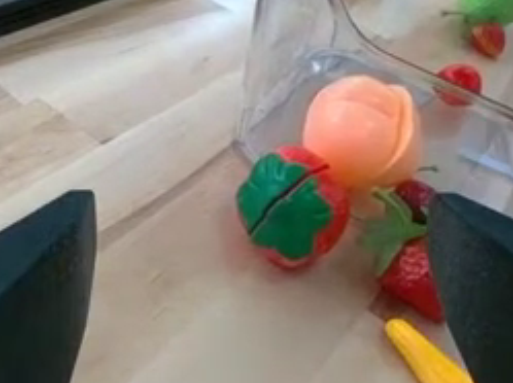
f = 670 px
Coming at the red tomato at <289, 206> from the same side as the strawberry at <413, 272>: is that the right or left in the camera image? right
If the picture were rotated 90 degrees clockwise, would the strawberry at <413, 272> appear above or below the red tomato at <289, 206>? below
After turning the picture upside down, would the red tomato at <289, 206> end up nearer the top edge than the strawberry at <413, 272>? no
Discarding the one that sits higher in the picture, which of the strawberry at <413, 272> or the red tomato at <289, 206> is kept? the strawberry
